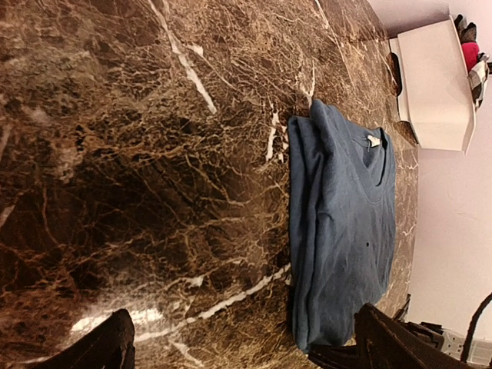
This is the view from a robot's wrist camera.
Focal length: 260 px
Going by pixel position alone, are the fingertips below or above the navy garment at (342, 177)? The fingertips appear below the navy garment at (342, 177) in the picture.
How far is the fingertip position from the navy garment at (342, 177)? Estimated at 0.14m.
